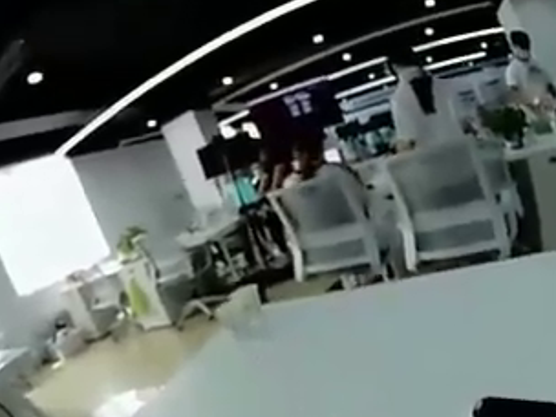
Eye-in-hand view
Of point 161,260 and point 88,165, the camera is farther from point 88,165.
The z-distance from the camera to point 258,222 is 4.27 m.
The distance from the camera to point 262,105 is 2.68 m.
